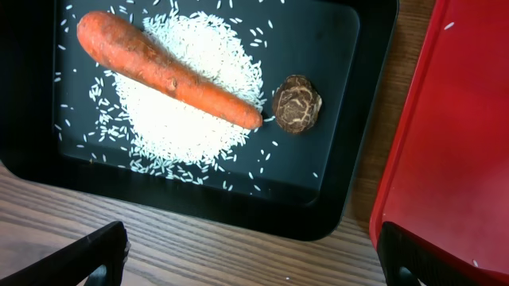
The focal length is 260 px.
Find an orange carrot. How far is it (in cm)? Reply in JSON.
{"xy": [114, 42], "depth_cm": 17.5}
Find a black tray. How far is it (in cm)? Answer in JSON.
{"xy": [331, 40], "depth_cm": 19.8}
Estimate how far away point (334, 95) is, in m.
0.205
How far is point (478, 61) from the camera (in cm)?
19.0
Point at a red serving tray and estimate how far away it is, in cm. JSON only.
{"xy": [442, 197], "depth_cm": 21.3}
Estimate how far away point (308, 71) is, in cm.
20.3
